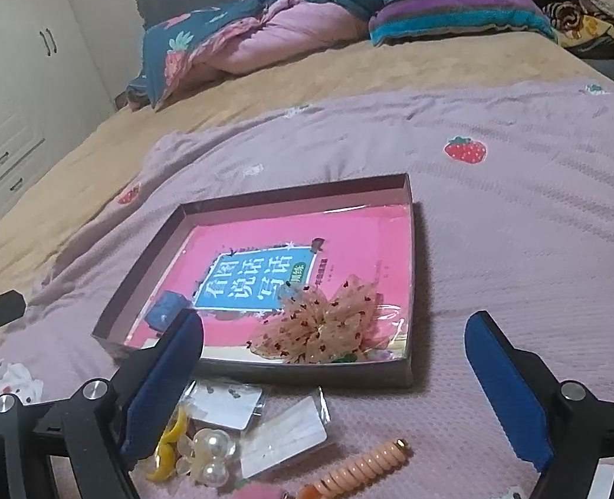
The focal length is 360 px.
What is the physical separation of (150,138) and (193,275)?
76.1 cm

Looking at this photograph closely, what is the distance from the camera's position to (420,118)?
0.528m

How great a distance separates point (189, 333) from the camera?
0.107m

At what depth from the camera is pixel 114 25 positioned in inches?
80.11

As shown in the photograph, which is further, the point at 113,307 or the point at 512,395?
the point at 113,307

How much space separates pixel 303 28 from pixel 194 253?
3.485ft

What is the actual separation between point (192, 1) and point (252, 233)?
6.776 feet

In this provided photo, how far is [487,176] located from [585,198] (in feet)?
0.396

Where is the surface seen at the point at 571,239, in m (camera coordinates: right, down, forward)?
(0.243, -0.004, 0.270)

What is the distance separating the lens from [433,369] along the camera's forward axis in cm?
24.0

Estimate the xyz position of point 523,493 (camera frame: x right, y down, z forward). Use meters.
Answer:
(0.123, 0.150, 0.150)

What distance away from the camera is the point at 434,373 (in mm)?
236

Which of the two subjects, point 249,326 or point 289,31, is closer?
point 249,326

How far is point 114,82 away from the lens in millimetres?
2380

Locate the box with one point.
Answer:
(406, 280)

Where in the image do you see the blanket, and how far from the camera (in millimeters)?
(544, 245), 278 millimeters

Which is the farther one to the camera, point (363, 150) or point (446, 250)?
point (363, 150)

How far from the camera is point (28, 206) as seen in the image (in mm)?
953

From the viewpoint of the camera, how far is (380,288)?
1.021 feet
